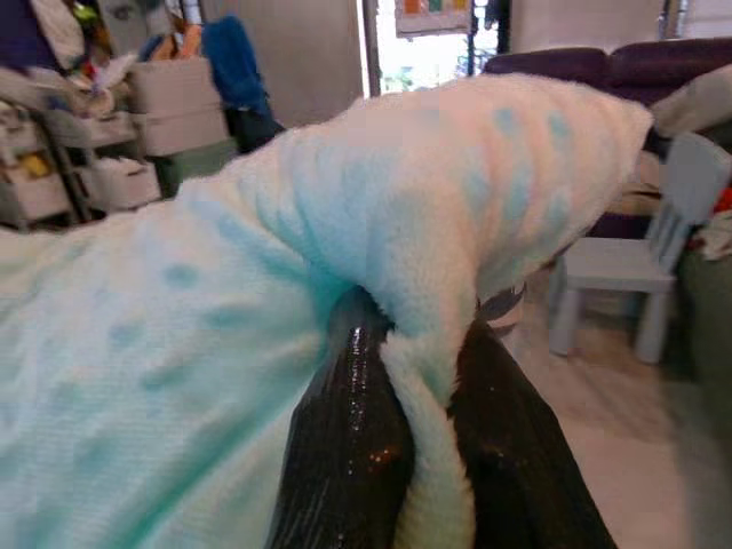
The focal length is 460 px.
1. Measure how far the point at (23, 332) and the point at (310, 288) are from each other. Answer in centimeters.
7.8 cm
2. Tell me which of the point at (188, 450) and the point at (484, 82) sits nearer to the lens.
the point at (188, 450)
3. how far is the point at (76, 332) from the point at (188, 450) in real life
Answer in centimeters.
4.6 cm
4. Tell me the distance from the camera to the point at (217, 281). Answer in centimeters.
10.5 cm
5. depth of the point at (509, 156)
Answer in centimeters.
10.1 cm
6. Find the depth of the point at (76, 332). Answer in centimeters.
10.8 cm
7. please estimate depth for the point at (310, 288)
Answer in centimeters.
10.3 cm
